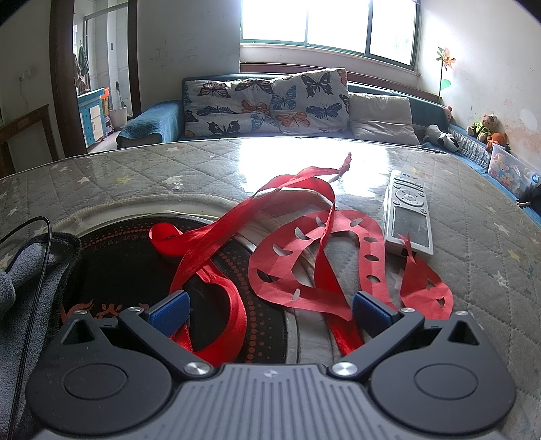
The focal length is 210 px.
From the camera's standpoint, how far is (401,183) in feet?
0.880

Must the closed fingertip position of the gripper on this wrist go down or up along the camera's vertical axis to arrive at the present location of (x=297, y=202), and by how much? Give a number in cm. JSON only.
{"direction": "up", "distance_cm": 5.9}

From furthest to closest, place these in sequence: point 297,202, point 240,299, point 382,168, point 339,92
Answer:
point 339,92 → point 382,168 → point 297,202 → point 240,299

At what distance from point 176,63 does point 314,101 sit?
0.878m

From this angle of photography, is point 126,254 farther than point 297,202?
No

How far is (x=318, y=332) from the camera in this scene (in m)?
0.133

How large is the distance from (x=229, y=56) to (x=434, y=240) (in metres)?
1.375

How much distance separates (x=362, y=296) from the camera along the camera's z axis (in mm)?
104

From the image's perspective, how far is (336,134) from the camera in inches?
41.64

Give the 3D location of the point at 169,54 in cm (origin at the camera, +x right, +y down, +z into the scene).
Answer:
(-61.6, -102.3, 89.4)

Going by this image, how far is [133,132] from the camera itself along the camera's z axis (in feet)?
2.252

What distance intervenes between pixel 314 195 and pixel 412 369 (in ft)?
0.750

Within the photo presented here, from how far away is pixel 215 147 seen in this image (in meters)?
0.394

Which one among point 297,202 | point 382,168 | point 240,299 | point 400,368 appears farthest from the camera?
point 382,168

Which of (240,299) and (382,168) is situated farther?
(382,168)

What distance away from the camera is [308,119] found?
1043 mm

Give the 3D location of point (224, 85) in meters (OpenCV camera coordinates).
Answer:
(-0.255, -0.745, 0.976)

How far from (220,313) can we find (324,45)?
194.2cm

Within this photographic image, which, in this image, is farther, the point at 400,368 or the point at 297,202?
the point at 297,202

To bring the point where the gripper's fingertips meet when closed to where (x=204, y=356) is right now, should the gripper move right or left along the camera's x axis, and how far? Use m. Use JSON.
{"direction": "left", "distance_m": 0.041}

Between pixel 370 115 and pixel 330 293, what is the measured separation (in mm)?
1231

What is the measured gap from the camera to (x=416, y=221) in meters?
0.207

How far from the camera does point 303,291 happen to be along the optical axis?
0.153 metres

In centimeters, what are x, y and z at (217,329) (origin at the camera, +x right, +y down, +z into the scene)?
(-3.6, 7.3, 12.9)

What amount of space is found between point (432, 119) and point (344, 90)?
828 mm

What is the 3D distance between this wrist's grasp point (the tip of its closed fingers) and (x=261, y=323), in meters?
0.034

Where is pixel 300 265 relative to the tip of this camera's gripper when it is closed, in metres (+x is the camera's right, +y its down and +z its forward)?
(0.025, 0.001, 0.051)
